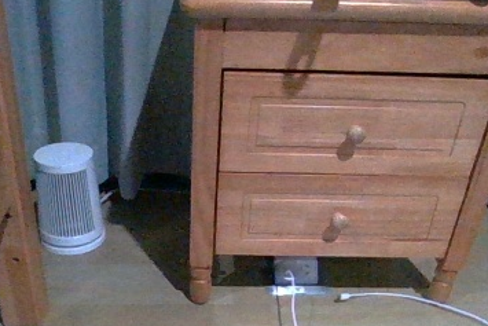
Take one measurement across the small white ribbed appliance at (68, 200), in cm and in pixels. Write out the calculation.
Physical span ≈ 20.6 cm
Endpoints: (61, 144), (75, 253)
Apparent span = √((75 − 61)² + (253 − 144)²) = 110 px
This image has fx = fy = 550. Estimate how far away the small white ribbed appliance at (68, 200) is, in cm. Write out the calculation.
Distance = focal length × physical span / apparent span = 550 × 20.6 / 110 = 103.0 cm
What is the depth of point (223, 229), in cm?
86.2
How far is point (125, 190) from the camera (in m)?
1.134
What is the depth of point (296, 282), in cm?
97.9
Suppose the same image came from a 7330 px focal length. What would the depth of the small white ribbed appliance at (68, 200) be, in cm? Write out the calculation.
Distance = focal length × physical span / apparent span = 7330 × 20.6 / 110 = 1372.7 cm
